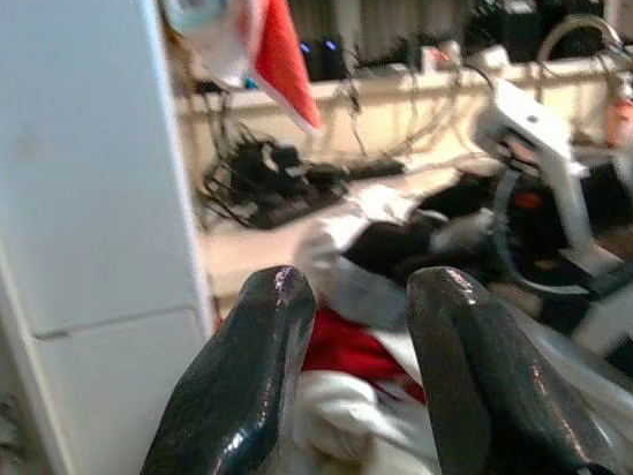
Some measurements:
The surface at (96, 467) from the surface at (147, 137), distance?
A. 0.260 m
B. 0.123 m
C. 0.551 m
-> A.
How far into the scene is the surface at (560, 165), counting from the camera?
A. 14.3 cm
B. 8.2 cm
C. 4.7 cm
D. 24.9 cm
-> D.
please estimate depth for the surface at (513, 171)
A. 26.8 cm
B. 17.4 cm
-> A.
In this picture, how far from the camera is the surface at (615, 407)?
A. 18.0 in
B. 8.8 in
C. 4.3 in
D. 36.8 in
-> B.
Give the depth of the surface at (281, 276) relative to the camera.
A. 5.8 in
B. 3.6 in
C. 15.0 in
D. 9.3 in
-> B.
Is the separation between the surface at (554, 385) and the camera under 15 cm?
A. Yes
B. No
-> A.
